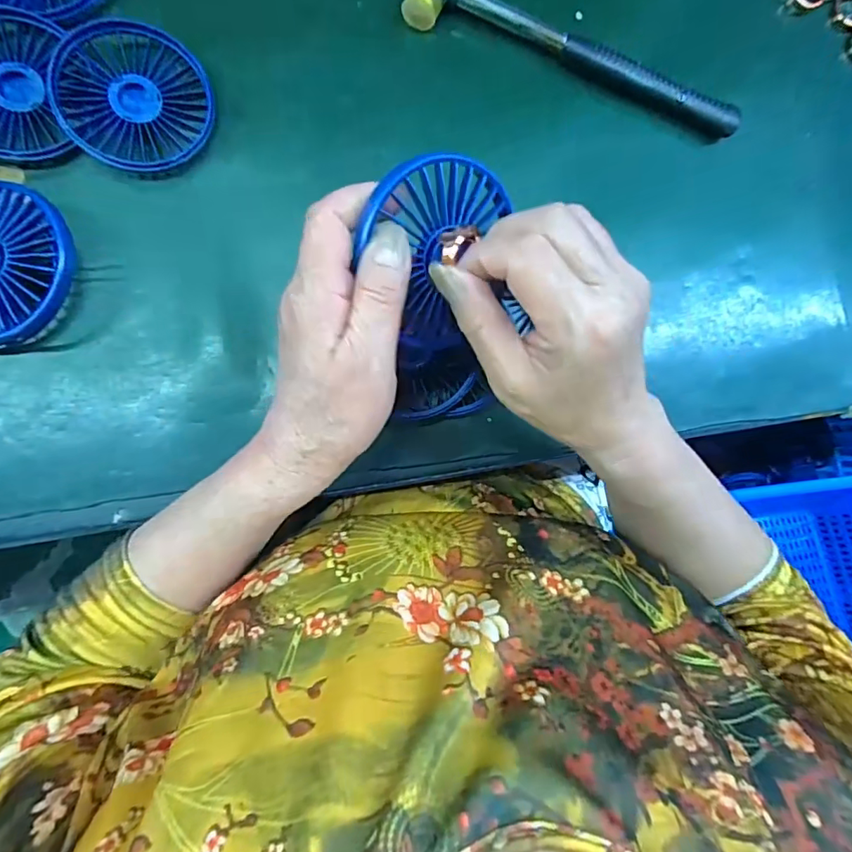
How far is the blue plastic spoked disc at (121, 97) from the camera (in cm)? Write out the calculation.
Opposite edges: (48, 97), (213, 97)
True size ≈ 10.4 cm
Size in the image = 213 - 48 = 165 px
Focal length ≈ 520 px
Distance from the camera = focal length · true size / size in the image = 520 · 10.4 / 165 = 32.8 cm
